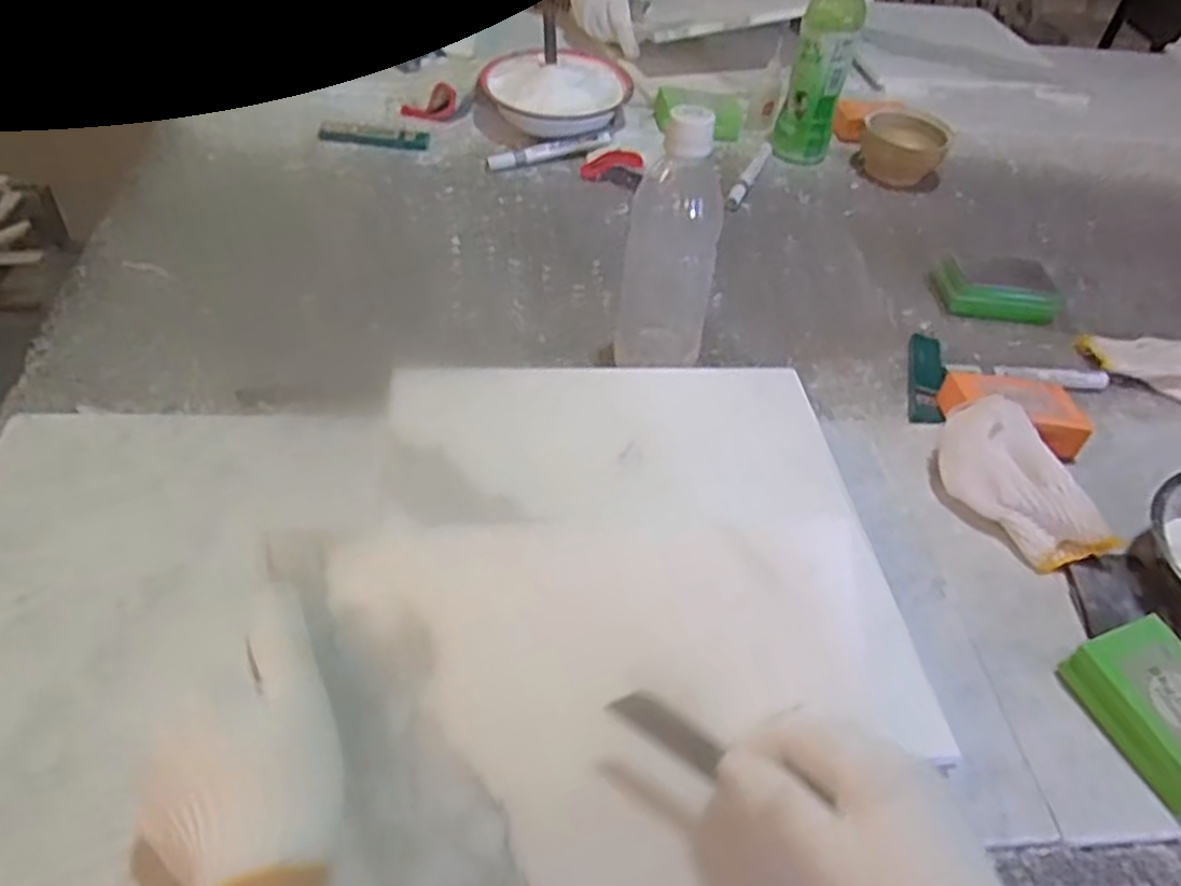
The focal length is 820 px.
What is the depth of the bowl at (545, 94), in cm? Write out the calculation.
Edges: (477, 86), (632, 86)
Physical size across the view: about 17.6 cm
Size in the image = 632 - 477 = 155 px
Depth = focal length * physical size / size in the image = 820 * 17.6 / 155 = 93.1 cm
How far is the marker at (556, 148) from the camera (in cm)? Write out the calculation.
Edges: (485, 165), (612, 138)
Physical size across the view: about 13.9 cm
Size in the image = sqrt((612 - 485)^2 + (165 - 138)^2) = 130 px
Depth = focal length * physical size / size in the image = 820 * 13.9 / 130 = 87.7 cm
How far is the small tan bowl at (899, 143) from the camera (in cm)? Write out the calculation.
Edges: (859, 143), (949, 143)
Physical size across the view: about 10.2 cm
Size in the image = 949 - 859 = 90 px
Depth = focal length * physical size / size in the image = 820 * 10.2 / 90 = 92.9 cm
